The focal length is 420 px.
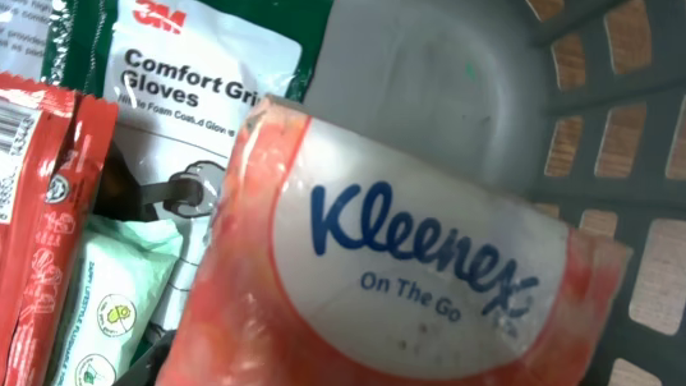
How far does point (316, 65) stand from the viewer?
151mm

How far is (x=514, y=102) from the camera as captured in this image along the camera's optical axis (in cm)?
15.6

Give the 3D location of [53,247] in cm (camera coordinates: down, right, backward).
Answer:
(1.5, -8.1, -11.4)

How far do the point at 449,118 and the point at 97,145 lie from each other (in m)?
0.118

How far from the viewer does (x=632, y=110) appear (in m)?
0.115

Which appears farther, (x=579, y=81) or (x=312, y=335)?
(x=579, y=81)

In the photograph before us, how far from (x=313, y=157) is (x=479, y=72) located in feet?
0.396

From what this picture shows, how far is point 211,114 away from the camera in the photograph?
0.458 feet

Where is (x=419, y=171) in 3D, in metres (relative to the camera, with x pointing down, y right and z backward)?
(-0.003, 0.011, -0.059)

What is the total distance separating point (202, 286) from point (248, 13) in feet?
0.370

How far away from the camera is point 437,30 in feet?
0.508

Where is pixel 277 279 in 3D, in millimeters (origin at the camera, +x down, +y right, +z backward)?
(12, -9, -57)

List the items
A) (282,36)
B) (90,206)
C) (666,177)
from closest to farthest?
(666,177)
(90,206)
(282,36)

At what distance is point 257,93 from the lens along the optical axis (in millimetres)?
143

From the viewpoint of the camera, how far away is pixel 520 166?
154 millimetres

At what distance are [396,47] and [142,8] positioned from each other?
8.8 centimetres

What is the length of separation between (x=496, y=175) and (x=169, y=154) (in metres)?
0.118

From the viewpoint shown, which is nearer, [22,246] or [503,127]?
[22,246]

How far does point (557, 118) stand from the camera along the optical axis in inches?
5.76

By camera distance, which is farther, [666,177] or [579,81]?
[579,81]

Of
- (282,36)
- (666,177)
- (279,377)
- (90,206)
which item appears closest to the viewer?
(279,377)

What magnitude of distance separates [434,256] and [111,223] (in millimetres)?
113

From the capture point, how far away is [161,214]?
139 millimetres
